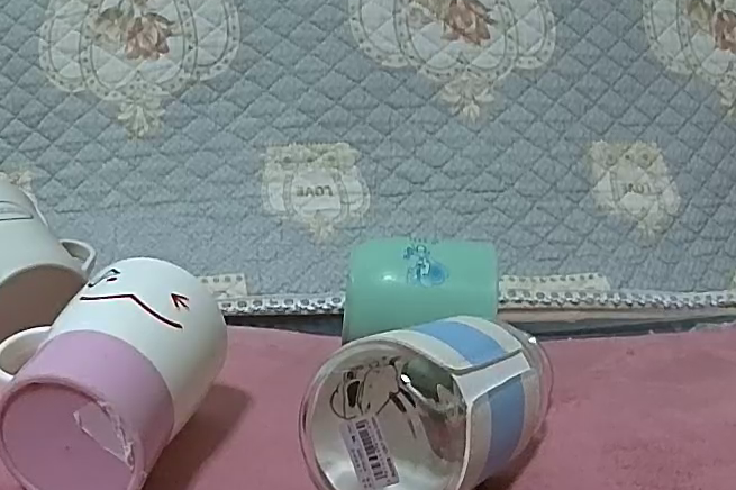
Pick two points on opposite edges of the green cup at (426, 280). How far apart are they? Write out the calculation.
Actual size ≈ 9.0 cm
Endpoints: (345, 293), (496, 270)
Size in the image = √((496 − 345)² + (293 − 270)²) = 153 px
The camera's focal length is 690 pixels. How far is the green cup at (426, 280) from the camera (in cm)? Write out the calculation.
Distance from the camera = focal length × actual size ÷ size in the image = 690 × 9.0 ÷ 153 = 40.6 cm
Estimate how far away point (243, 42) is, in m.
0.586
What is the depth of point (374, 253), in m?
0.411
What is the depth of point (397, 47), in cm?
57.5
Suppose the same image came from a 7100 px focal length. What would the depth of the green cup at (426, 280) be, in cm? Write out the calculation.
Distance from the camera = focal length × actual size ÷ size in the image = 7100 × 9.0 ÷ 153 = 417.6 cm
